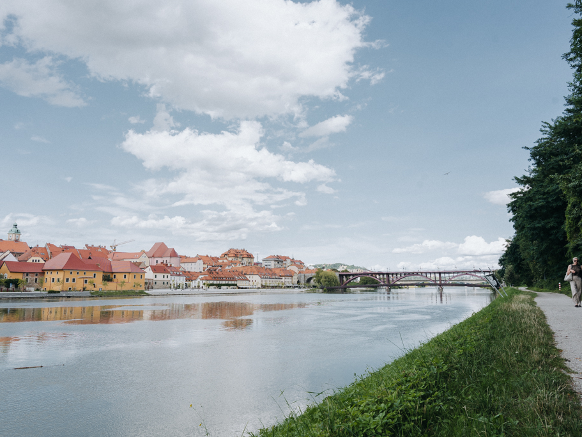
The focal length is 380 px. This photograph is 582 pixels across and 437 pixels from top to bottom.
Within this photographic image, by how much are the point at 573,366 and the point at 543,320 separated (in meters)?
5.37

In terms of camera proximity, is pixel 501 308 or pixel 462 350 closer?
pixel 462 350

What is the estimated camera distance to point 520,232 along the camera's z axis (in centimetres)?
3231

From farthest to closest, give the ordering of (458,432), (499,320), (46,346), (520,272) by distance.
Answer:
(520,272)
(46,346)
(499,320)
(458,432)

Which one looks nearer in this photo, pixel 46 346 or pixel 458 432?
pixel 458 432

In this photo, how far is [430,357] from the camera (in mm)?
6146

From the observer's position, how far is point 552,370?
4.83 meters

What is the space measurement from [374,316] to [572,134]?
58.5 ft

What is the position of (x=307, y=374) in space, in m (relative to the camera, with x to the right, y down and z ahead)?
(0.39, 3.74, 9.02)

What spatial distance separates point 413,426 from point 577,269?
1183cm

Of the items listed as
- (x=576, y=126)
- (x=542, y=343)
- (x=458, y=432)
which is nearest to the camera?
(x=458, y=432)

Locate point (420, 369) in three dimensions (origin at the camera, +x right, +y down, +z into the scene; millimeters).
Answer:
(1788, 2087, 5260)

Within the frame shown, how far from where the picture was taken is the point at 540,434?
3.08 metres

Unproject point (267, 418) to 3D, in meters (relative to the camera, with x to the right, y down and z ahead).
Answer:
(-0.40, 3.32, 6.23)

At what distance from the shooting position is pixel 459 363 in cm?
559

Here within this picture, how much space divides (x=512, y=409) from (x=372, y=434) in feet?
4.82

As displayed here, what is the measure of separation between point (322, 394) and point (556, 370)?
404cm

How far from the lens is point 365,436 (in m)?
3.50

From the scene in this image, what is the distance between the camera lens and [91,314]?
27046mm

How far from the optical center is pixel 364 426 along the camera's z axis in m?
3.58

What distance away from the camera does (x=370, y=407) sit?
3912mm

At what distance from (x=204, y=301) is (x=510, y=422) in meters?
45.8

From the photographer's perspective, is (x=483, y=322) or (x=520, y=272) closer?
(x=483, y=322)
